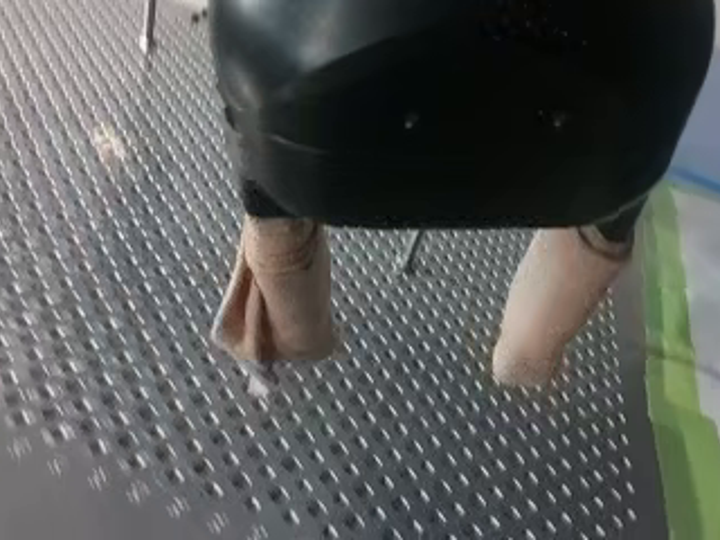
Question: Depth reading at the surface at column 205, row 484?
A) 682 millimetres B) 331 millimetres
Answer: B

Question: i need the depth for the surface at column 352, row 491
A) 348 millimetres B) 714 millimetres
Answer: A

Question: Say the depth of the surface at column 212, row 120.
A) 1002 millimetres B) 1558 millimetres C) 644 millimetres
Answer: C

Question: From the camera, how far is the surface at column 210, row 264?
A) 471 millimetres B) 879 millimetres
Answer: A

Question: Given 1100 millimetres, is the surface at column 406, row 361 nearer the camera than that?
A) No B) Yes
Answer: B

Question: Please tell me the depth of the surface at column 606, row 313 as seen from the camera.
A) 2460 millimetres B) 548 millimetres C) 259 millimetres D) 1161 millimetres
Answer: B

